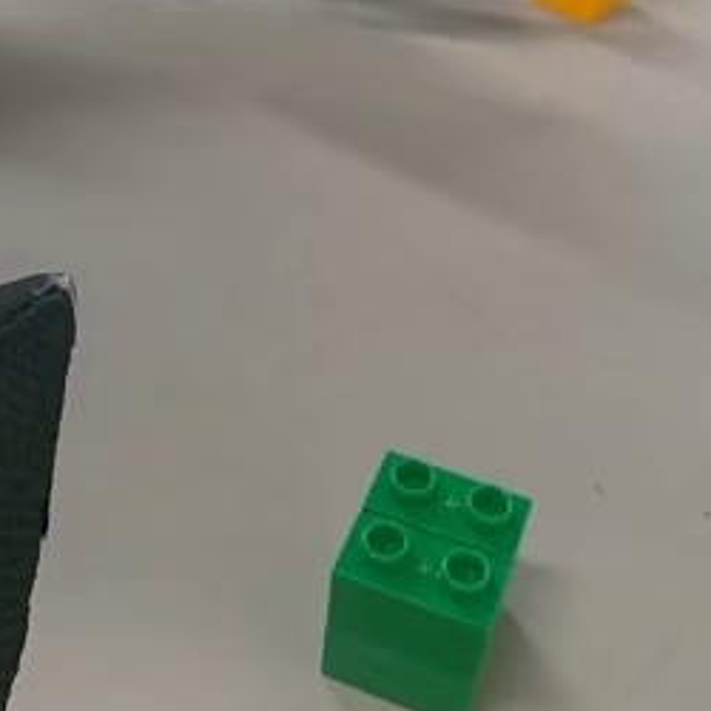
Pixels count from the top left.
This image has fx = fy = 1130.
Prompt: Looking at this photo, what's the depth of the studded green cube?
A. 99 mm B. 206 mm C. 427 mm
Response: B. 206 mm

Prompt: Test: the studded green cube width greater than 20 mm?
A. No B. Yes
Response: B. Yes

Prompt: Measure longest side of the studded green cube.
A. 46 mm B. 12 mm C. 29 mm D. 19 mm
Response: A. 46 mm

